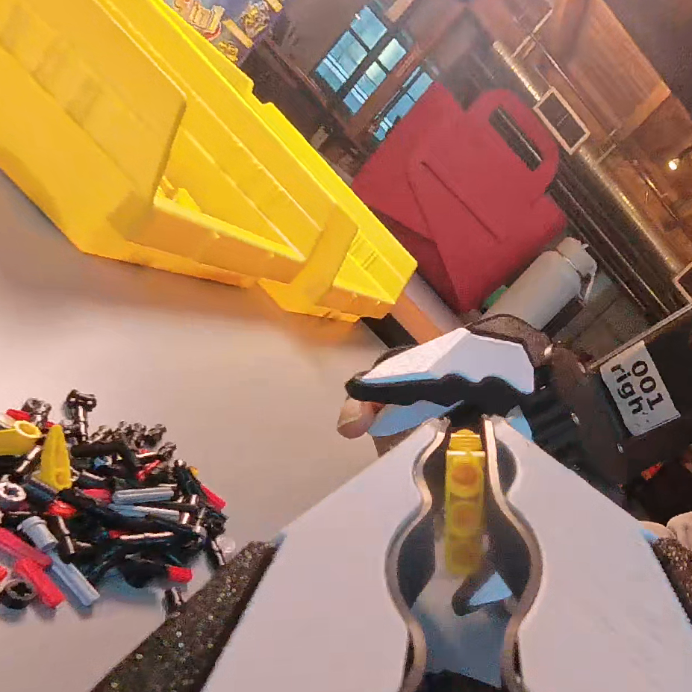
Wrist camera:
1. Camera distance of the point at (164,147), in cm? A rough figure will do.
36 cm
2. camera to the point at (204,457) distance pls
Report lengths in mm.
299 mm
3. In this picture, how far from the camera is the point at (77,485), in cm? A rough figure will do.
22 cm
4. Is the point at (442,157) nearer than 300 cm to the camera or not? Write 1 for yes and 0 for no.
1
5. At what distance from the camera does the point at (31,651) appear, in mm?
165 mm
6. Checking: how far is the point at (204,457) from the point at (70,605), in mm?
117 mm
